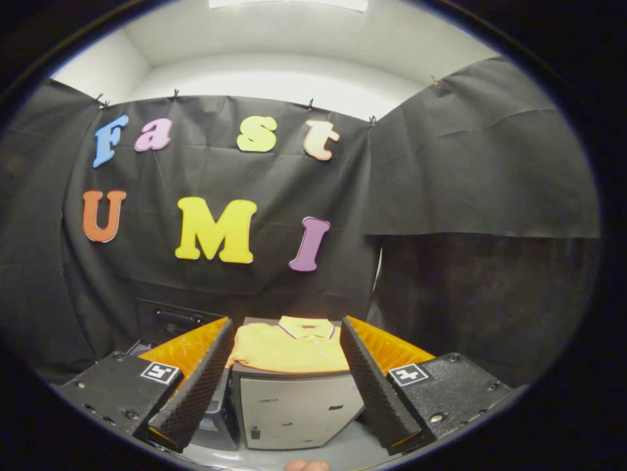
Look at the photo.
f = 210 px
(1) Where along the depth axis is point (387, 355), counting from the camera in millimeters? Return JSON.
Solution: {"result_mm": 91}
(2) how far away is point (373, 265) from the camera in this shot
In millimeters, please. Return JSON.
Solution: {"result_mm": 1026}
(3) what depth is point (381, 285) at
In millimeters, please. Return JSON.
Solution: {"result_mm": 929}
